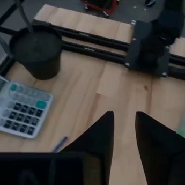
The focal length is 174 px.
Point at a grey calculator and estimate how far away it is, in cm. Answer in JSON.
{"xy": [9, 107], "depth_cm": 39.2}
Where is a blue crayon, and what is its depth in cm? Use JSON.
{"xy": [59, 144], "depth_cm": 38.2}
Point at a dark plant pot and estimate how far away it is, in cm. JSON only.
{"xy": [37, 52], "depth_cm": 39.8}
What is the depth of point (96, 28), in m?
0.591
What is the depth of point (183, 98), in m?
0.479
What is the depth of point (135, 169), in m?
0.372
